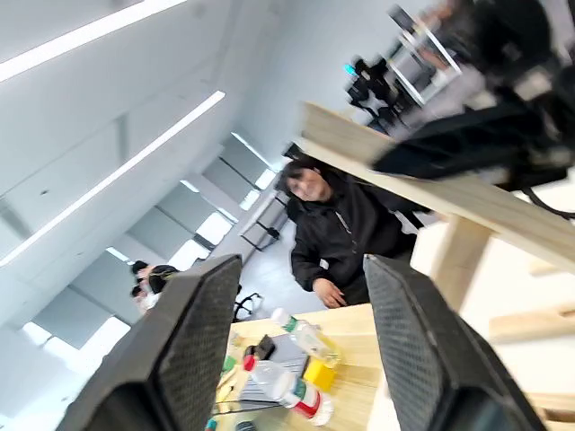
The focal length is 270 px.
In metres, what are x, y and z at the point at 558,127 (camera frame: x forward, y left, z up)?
(0.146, -0.142, 0.060)

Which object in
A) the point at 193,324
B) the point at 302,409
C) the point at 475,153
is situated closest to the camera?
the point at 193,324

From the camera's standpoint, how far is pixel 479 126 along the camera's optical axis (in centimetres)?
14.8

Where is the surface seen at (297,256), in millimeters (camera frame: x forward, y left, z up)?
(1261, -5, -90)

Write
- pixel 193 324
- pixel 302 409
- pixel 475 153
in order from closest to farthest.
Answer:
pixel 193 324 < pixel 475 153 < pixel 302 409

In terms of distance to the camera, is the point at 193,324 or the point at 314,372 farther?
the point at 314,372

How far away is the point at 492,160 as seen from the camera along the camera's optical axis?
0.152 meters

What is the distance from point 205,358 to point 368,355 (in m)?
0.612

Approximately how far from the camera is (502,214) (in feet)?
0.524

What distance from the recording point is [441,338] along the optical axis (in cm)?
5.7

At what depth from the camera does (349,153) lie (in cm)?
15.7

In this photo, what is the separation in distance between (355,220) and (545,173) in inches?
38.51

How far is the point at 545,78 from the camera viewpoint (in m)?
0.142

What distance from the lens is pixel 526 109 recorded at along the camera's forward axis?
5.73 inches

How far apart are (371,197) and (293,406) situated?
825 mm

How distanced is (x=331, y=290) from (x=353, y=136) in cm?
91.2

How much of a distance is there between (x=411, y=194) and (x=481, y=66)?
0.079m

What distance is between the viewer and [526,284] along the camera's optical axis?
414mm

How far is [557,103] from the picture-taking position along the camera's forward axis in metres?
0.142

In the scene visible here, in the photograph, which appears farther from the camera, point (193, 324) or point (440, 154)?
point (440, 154)

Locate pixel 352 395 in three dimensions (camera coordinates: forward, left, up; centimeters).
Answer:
(57.0, -11.6, -33.0)

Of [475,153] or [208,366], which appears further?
[475,153]

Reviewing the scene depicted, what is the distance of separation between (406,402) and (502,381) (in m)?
0.025
